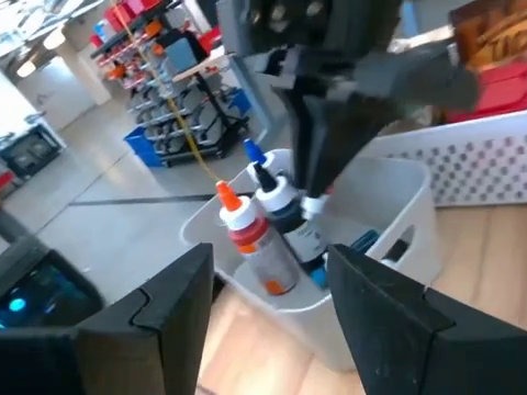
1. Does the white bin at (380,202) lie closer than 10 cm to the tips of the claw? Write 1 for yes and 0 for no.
0
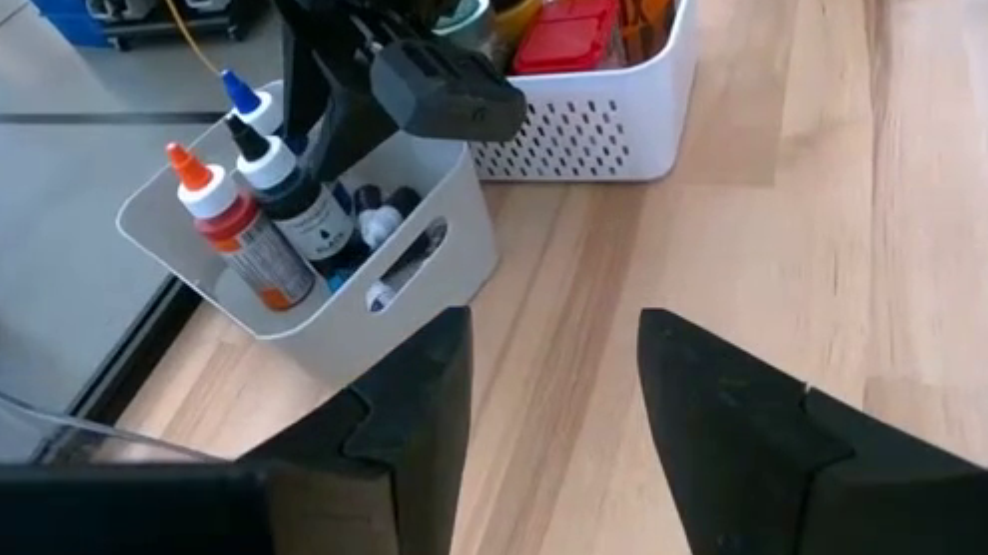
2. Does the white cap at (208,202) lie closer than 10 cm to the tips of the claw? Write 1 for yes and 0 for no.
0
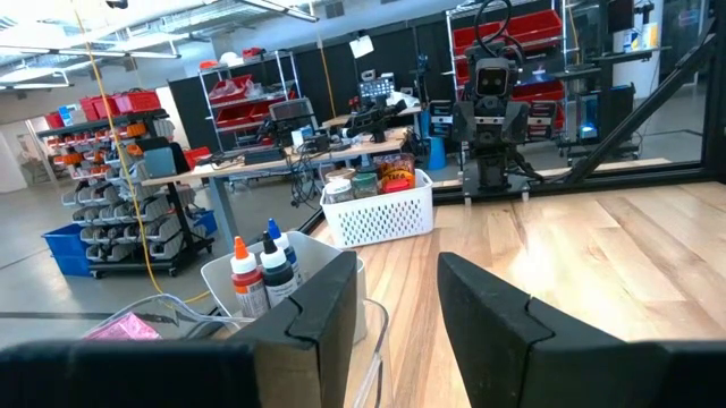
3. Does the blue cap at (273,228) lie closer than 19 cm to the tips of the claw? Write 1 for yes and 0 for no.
0
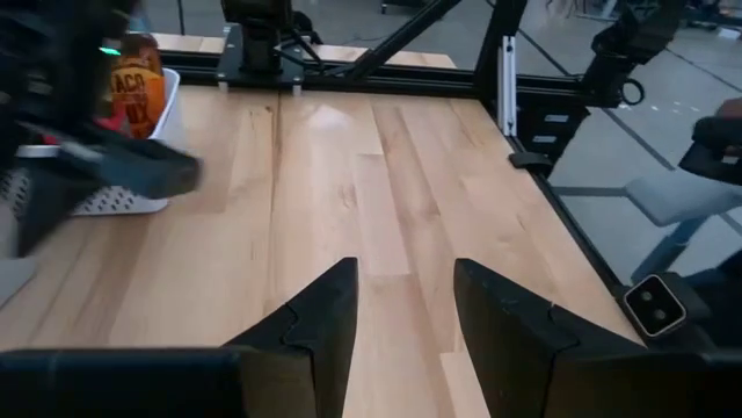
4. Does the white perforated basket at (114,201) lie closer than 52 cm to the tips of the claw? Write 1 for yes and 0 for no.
1
